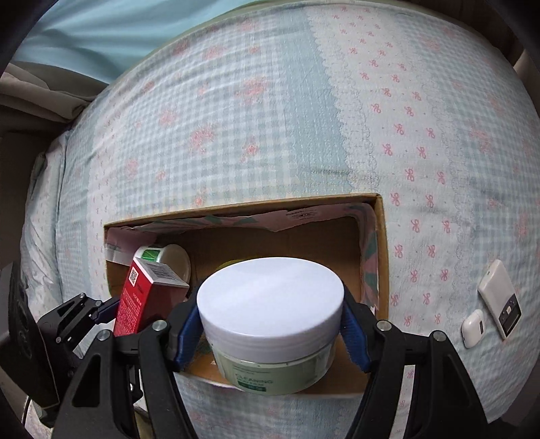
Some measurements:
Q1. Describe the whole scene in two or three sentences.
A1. A dark gripper holds a white-lidded jar over an open brown box, which also has a white container and a red and white carton at its left side. The box rests on a quilted cover patterned with pale blue checks and pink flowers. Two small white objects lie on the cover at the right.

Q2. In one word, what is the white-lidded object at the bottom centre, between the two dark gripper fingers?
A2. Jar

Q3. What depth does the camera see the bed near (270, 101) at in cm? Tell me briefly.
A3. Its depth is about 23.3 centimeters.

Q4. What's the length of the vector from the point at (431, 112) to the bed near (270, 101) in cm? Tell me briefly.
A4. It's about 21.4 centimeters.

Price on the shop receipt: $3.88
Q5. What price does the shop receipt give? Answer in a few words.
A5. $3.88

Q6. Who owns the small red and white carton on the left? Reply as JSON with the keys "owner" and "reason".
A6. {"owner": null, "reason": "The photo can't show who owns the carton."}

